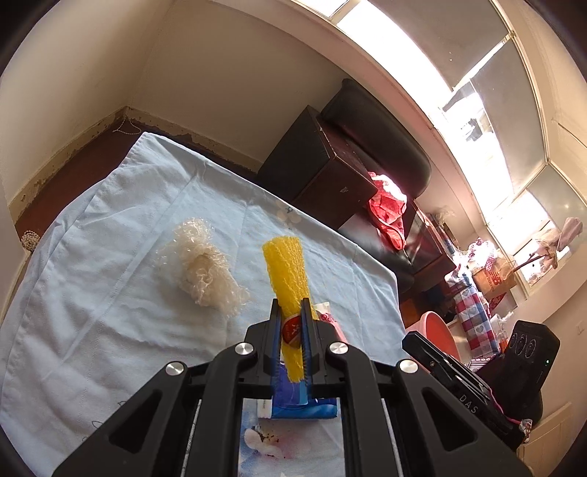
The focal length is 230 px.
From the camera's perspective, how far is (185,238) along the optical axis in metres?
0.184

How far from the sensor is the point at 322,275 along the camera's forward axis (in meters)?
0.326

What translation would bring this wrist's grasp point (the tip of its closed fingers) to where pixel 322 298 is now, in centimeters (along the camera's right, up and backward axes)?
(4.2, -3.1, -16.9)

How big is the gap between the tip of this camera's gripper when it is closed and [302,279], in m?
0.019

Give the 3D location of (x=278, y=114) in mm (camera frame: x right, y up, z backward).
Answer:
(-71, 725, -1062)

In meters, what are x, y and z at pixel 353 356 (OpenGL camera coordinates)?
(0.023, -0.040, -0.075)

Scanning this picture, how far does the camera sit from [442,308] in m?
1.834

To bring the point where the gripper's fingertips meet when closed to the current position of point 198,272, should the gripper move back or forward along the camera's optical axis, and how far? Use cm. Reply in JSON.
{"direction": "forward", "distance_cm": 4.8}

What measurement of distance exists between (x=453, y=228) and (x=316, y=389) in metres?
2.419

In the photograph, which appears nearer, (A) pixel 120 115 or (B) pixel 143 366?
(B) pixel 143 366

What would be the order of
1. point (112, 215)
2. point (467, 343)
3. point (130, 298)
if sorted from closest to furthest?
point (130, 298) → point (112, 215) → point (467, 343)

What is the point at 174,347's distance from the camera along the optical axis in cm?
15.3

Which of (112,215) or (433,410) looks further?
(112,215)

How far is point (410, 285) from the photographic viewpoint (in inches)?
37.89

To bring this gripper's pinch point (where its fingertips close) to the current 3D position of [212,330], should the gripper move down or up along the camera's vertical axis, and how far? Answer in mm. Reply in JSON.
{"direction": "down", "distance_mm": 37}

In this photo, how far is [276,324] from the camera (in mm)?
101

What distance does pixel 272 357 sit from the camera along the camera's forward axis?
0.080 m

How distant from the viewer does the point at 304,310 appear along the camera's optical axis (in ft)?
0.365

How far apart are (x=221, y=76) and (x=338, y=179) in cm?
87.4

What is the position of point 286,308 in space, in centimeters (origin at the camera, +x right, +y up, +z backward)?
(-0.3, -3.2, -11.8)

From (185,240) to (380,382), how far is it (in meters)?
0.179

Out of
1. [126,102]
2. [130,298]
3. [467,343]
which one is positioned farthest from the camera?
[467,343]

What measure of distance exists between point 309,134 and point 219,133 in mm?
634

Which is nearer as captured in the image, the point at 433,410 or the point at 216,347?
the point at 433,410

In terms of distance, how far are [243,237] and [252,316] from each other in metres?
0.101

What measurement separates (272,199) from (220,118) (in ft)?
3.385

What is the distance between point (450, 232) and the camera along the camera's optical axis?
1.698m
